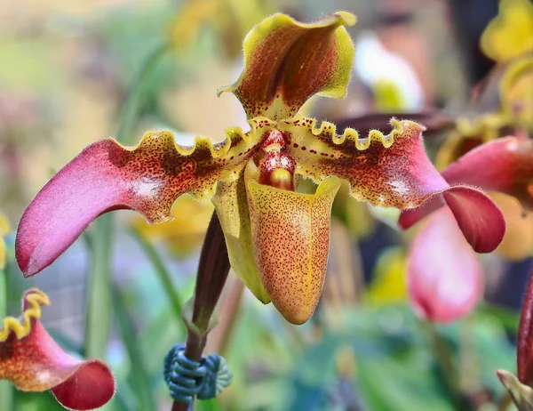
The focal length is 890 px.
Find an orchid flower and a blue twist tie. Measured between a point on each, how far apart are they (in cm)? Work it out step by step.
Orchid flower: pixel (261, 172), depth ≈ 21.0 cm
Blue twist tie: pixel (194, 375), depth ≈ 20.6 cm
Difference in the image plane ≈ 5.0 cm
Depth difference = 21.0 − 20.6 = 0.4 cm
Distance = √(difference in the image plane² + depth difference²) = √(5.0² + 0.4²) = 5.0 cm
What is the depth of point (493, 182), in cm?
24.4
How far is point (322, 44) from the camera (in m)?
0.201
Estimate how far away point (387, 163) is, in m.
0.208
